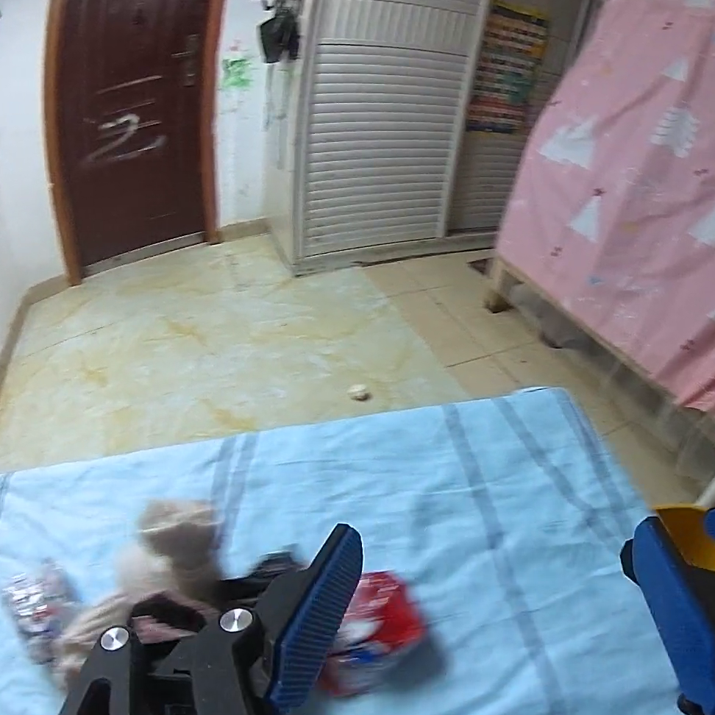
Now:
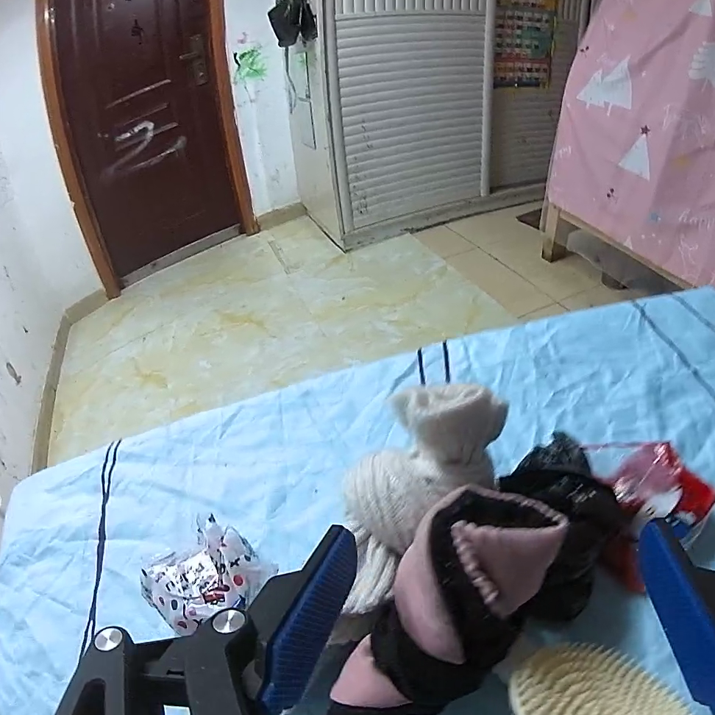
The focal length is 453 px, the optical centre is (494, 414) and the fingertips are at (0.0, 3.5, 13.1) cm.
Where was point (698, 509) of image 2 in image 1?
[395, 641]
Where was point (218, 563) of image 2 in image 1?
[43, 596]
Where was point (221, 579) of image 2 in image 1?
[44, 607]
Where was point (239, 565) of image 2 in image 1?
[54, 600]
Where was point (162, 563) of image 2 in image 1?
[15, 585]
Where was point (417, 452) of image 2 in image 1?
[155, 551]
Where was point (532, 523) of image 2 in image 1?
[199, 628]
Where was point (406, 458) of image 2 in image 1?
[149, 554]
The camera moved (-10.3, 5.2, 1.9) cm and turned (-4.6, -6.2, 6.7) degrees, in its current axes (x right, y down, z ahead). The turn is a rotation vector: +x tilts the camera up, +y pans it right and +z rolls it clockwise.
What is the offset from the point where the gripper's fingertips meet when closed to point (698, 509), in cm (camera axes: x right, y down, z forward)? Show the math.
Match in image 1: (395, 641)
Lens distortion: too large to triangulate
Estimated depth ≈ 17.8 cm
Right of the camera ≈ 8.8 cm
Down from the camera ≈ 4.1 cm
From the fingertips = (right, down, depth) - fingertips = (8.8, 4.1, 17.8) - (0.0, 3.5, 13.1) = (8.8, 0.6, 4.7) cm
Is that point where the fingertips would close? no
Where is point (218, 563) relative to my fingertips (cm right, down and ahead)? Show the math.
Match in image 1: (43, 596)
Lens distortion: too large to triangulate
Estimated depth ≈ 14.3 cm
Right of the camera ≈ -10.5 cm
Down from the camera ≈ 5.7 cm
From the fingertips = (right, down, depth) - fingertips = (-10.5, 5.7, 14.3) - (0.0, 3.5, 13.1) = (-10.5, 2.2, 1.2) cm
Is that point where the fingertips would close? no
